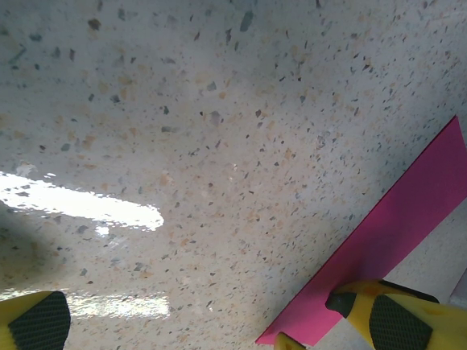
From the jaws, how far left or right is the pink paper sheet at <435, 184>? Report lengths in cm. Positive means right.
16
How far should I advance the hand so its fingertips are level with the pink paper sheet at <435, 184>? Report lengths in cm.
14
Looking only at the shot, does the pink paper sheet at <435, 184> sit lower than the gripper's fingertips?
no
